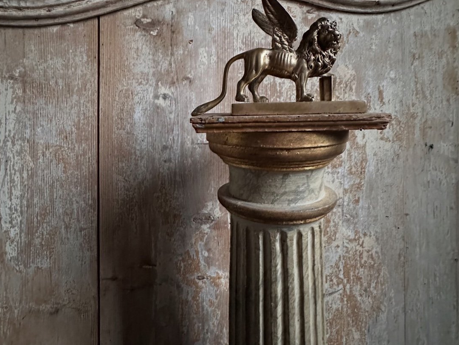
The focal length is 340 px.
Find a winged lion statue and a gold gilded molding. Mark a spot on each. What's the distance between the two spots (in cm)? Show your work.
Winged lion statue: at (282, 54), depth ≈ 51.2 cm
Gold gilded molding: at (278, 148), depth ≈ 47.0 cm
Gap in the image plane ≈ 14.0 cm
Depth gap = 51.2 − 47.0 = 4.2 cm
Straight-line distance = √(gap in the image plane² + depth gap²) = √(14.0² + 4.2²) = 14.6 cm
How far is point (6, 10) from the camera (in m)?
0.706
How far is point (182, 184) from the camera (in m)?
0.729
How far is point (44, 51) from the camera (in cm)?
71.9
